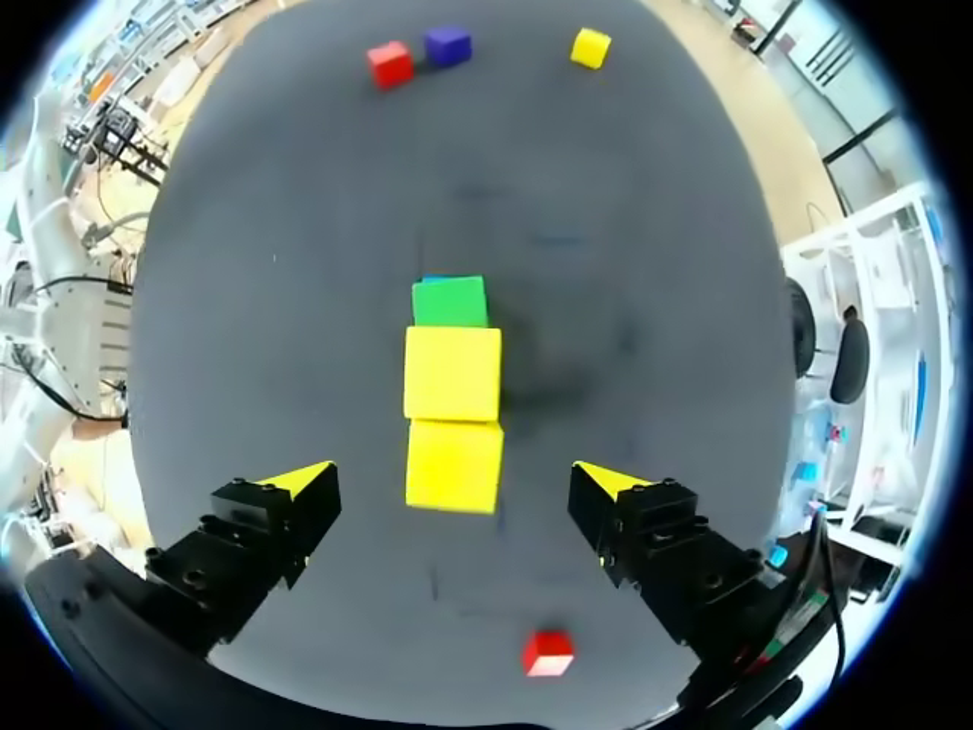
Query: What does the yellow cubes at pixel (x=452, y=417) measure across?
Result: around 3 centimeters
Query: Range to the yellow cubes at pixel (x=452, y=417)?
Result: around 10 centimeters
